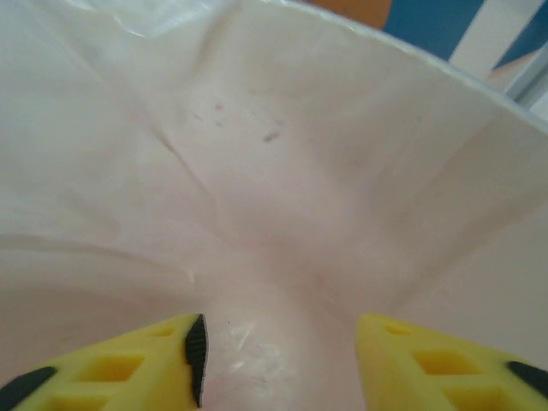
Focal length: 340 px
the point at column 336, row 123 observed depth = 0.11 m
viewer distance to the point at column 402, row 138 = 0.10 m
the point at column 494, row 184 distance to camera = 0.09 m
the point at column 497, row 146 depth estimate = 0.09 m
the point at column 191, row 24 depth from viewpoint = 0.10 m
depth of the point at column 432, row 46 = 0.26 m
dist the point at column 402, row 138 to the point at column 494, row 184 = 0.03 m
